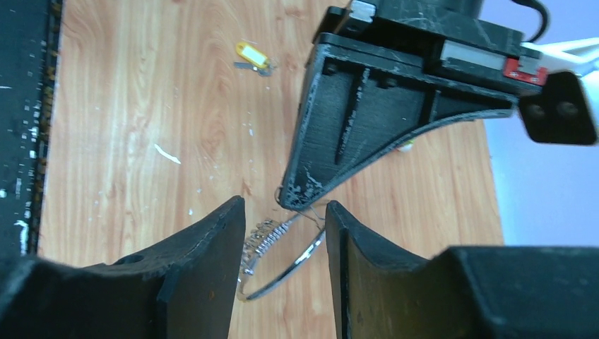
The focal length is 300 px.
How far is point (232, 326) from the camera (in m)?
0.34
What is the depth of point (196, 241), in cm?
9.3
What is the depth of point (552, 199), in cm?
52.5
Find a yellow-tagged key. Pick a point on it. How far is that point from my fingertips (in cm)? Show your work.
Where the fingertips would meet: at (284, 204), depth ≈ 14.9 cm
Yellow-tagged key: at (248, 52), depth ≈ 41.4 cm
Ahead = object depth − fingertip depth = 41.4 − 14.9 = 26.5 cm
Right of the fingertips ≈ -6.0 cm
Down from the fingertips ≈ -17.6 cm
Total distance = √(ahead² + right² + down²) = √(26.5² + (-6.0)² + (-17.6)²) = 32.4 cm
